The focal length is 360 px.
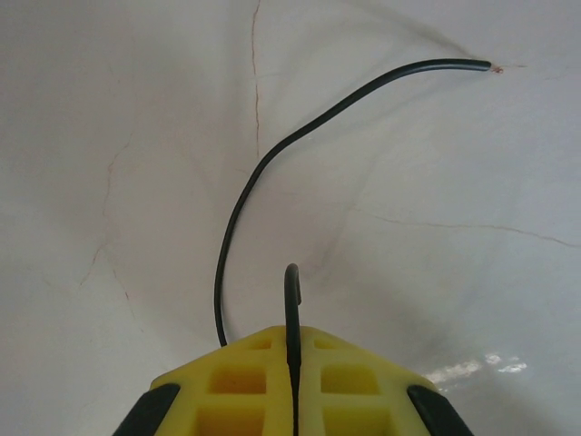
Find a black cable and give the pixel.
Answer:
[271,154]

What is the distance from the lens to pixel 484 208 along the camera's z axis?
0.403 feet

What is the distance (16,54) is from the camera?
241 millimetres

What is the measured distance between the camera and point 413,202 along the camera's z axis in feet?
0.438

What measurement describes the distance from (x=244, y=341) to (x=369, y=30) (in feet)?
0.394

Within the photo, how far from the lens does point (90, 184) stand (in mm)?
218

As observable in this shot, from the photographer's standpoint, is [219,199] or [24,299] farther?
[24,299]

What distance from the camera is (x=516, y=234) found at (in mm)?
119

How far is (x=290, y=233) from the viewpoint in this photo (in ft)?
0.519

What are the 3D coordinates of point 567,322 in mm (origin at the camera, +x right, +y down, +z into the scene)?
(91, 34, 115)

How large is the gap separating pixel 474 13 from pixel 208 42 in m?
0.113

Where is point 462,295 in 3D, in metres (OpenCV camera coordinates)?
(0.063, 0.028, 0.129)

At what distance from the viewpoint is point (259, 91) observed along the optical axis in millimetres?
159

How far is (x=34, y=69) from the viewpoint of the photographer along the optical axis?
0.234m

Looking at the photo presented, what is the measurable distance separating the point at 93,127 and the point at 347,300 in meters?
0.178

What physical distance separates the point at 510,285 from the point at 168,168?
0.162 metres

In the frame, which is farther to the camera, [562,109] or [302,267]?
[302,267]

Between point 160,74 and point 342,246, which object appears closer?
point 342,246
